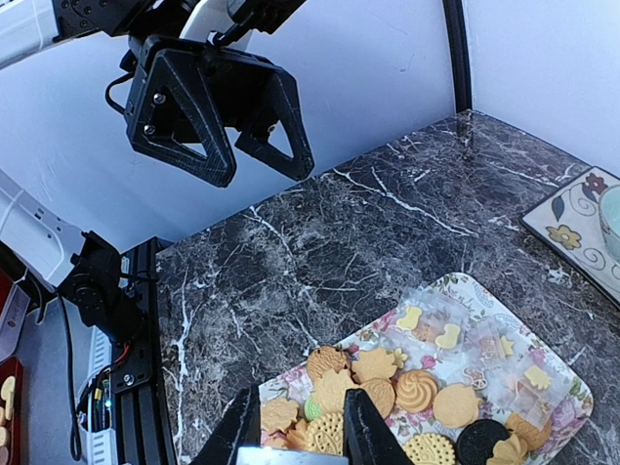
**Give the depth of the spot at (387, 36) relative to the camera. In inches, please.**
21.5 inches

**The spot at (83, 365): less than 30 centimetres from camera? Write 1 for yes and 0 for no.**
0

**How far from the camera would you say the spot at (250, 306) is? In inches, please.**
16.0 inches

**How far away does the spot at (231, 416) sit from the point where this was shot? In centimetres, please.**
7.5 centimetres

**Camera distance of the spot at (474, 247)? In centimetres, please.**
37.6 centimetres

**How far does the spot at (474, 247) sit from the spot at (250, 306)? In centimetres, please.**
28.6 centimetres

